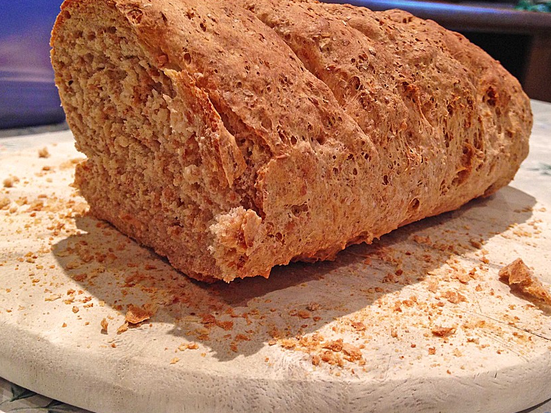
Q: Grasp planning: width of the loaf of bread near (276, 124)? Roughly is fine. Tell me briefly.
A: Just about 102 millimeters.
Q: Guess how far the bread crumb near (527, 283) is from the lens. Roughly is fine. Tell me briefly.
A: Somewhere near 342 millimeters.
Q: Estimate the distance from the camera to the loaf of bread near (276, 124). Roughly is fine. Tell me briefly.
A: Estimated at 314 millimeters.
